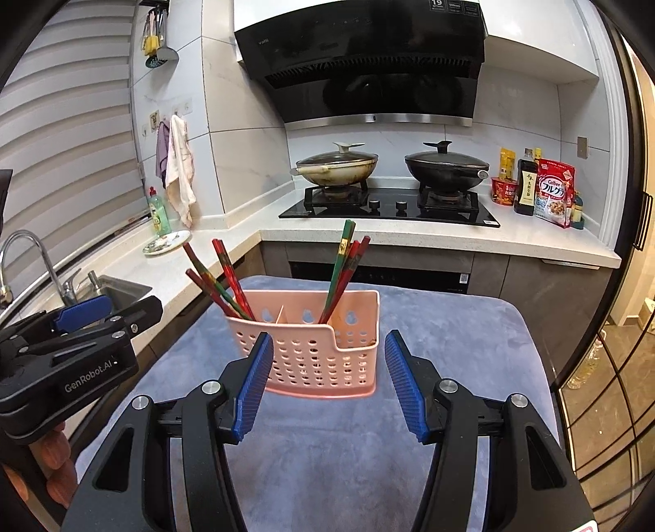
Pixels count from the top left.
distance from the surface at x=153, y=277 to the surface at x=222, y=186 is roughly 39.7 cm
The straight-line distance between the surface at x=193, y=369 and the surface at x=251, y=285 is 27.5 cm.
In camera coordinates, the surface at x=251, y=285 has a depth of 61.3 cm.
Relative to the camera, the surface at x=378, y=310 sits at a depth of 30.1 cm.
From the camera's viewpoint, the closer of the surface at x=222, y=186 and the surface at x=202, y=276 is the surface at x=202, y=276.
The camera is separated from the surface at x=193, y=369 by 38.4 cm.
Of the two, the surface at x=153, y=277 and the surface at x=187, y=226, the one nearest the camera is the surface at x=153, y=277.
